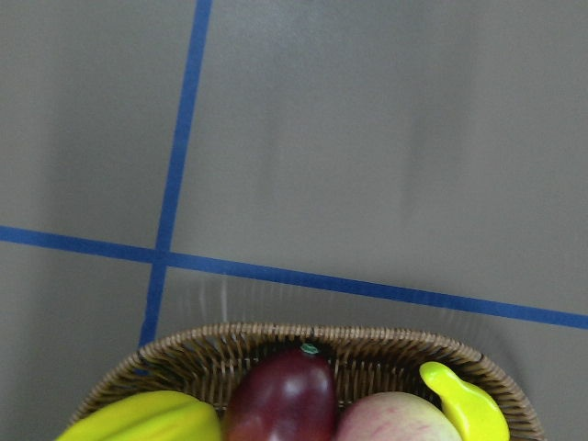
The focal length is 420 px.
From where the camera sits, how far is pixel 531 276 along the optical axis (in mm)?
305

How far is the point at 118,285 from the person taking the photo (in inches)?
11.07

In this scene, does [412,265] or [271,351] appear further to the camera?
[412,265]

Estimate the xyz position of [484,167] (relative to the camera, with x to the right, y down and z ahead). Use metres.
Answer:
(0.132, -0.036, 0.294)

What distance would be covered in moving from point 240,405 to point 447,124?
22.2 cm

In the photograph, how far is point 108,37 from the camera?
267mm

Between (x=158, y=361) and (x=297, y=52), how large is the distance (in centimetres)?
21.3

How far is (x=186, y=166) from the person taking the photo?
0.912 feet

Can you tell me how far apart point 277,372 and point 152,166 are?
15.1 centimetres

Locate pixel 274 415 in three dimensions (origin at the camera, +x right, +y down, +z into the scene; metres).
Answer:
(-0.011, 0.104, 0.224)

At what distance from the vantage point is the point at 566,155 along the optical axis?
0.30m

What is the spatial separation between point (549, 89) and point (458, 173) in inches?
3.39

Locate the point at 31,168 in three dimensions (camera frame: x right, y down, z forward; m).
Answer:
(-0.168, -0.032, 0.270)

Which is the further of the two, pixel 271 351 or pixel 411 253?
pixel 411 253

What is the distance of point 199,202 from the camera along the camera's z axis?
0.28 meters

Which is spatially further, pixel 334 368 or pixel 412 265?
pixel 412 265

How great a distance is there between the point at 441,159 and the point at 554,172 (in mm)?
84

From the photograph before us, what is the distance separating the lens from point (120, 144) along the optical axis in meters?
0.27

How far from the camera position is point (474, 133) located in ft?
0.96

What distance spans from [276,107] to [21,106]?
0.16 meters

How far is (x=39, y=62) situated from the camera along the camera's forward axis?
0.27 metres
